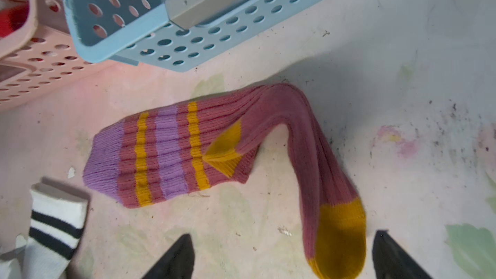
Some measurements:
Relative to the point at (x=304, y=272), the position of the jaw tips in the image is higher.
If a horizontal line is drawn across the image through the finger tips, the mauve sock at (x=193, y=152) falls above it.
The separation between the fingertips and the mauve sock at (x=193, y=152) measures 128mm.
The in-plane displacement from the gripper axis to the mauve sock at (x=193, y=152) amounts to 72mm left and 33mm down.
